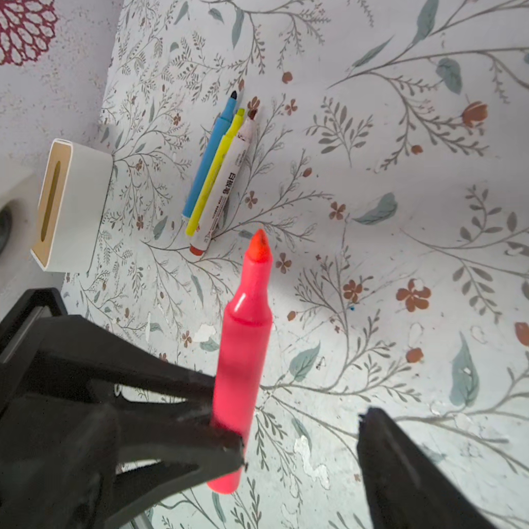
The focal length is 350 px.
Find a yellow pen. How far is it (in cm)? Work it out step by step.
Pixel: (240, 113)
Edge pixels: (187, 235), (241, 109)
Size in the image = sqrt((241 - 187)^2 + (235 - 109)^2) = 137 px
Real size ≈ 11.7 cm
Depth = focal length * real size / size in the image = 350 * 11.7 / 137 = 29.9 cm
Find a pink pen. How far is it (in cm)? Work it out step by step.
Pixel: (248, 321)
Edge pixels: (222, 330), (268, 339)
Size in the image = sqrt((268 - 222)^2 + (339 - 330)^2) = 47 px
Real size ≈ 1.5 cm
Depth = focal length * real size / size in the image = 350 * 1.5 / 47 = 11.2 cm
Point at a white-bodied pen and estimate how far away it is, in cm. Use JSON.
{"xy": [227, 175], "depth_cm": 30.0}
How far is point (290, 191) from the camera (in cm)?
26.1
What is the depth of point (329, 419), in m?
0.213
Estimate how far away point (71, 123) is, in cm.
63.7
